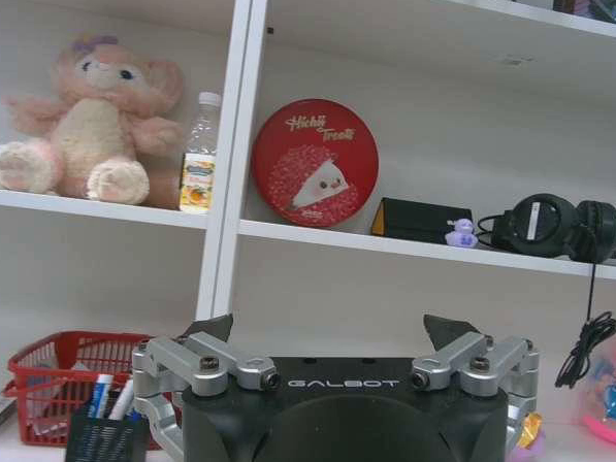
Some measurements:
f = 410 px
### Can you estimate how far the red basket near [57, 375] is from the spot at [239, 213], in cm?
32.5 cm

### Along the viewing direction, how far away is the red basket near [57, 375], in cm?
52.9 cm

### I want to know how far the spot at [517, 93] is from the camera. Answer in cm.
80.4 cm

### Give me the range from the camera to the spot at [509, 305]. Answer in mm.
819 mm

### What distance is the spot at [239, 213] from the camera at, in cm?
51.4 cm

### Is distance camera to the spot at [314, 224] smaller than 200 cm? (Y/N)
Y

